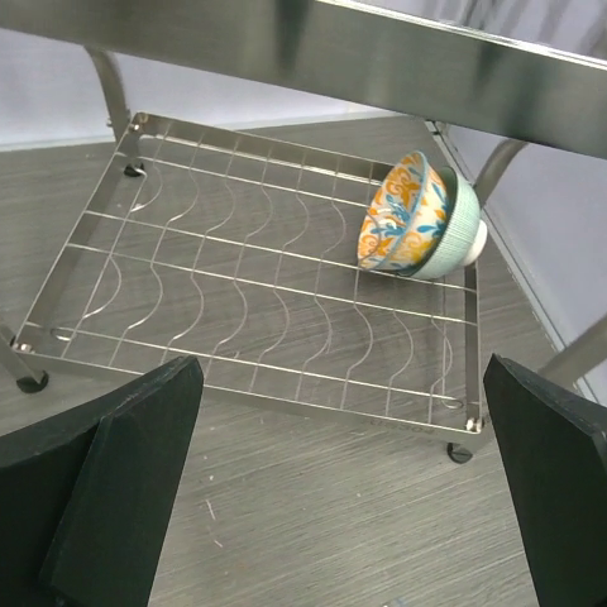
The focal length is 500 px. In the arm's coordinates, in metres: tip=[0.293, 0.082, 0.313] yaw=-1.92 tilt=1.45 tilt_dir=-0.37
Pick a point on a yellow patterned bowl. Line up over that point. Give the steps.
Yellow patterned bowl: at (421, 196)
Where the gripper would land: (290, 532)
Offset right in the picture ≈ 0.089 m
Offset up in the picture ≈ 0.242 m
Picture right, in the arm's axes = (cos(yaw), sin(yaw)) = (cos(-1.92), sin(-1.92)) = (-0.342, -0.940)
Picture up, in the arm's axes = (-sin(yaw), cos(yaw)) = (0.940, -0.342)
Move = offset right · picture right + offset up · picture up = 0.089 · (-0.342, -0.940) + 0.242 · (0.940, -0.342) = (0.197, -0.166) m
Goal = tip + move = (0.293, 0.082) + (0.197, -0.166) = (0.490, -0.084) m
Length of the move = √(0.197² + (-0.166)²) = 0.258 m
Lined up before the move (within 0.02 m)? 0.258 ≥ 0.02, so no
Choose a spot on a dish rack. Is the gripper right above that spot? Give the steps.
Dish rack: at (210, 247)
Where the gripper would land: (290, 532)
Offset right in the picture ≈ -0.102 m
Offset up in the picture ≈ 0.277 m
Picture right, in the arm's axes = (cos(yaw), sin(yaw)) = (cos(-1.92), sin(-1.92)) = (-0.342, -0.940)
Picture up, in the arm's axes = (-sin(yaw), cos(yaw)) = (0.940, -0.342)
Move = offset right · picture right + offset up · picture up = -0.102 · (-0.342, -0.940) + 0.277 · (0.940, -0.342) = (0.295, 0.001) m
Goal = tip + move = (0.293, 0.082) + (0.295, 0.001) = (0.588, 0.083) m
Length of the move = √(0.295² + 0.001²) = 0.295 m
Lined up (within 0.02 m)? 0.295 ≥ 0.02, so no
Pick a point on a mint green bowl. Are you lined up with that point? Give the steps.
Mint green bowl: at (460, 245)
Where the gripper would land: (290, 532)
Offset right in the picture ≈ 0.126 m
Offset up in the picture ≈ 0.210 m
Picture right, in the arm's axes = (cos(yaw), sin(yaw)) = (cos(-1.92), sin(-1.92)) = (-0.342, -0.940)
Picture up, in the arm's axes = (-sin(yaw), cos(yaw)) = (0.940, -0.342)
Move = offset right · picture right + offset up · picture up = 0.126 · (-0.342, -0.940) + 0.210 · (0.940, -0.342) = (0.154, -0.190) m
Goal = tip + move = (0.293, 0.082) + (0.154, -0.190) = (0.447, -0.108) m
Length of the move = √(0.154² + (-0.190)²) = 0.245 m
Lined up (within 0.02 m)? 0.245 ≥ 0.02, so no
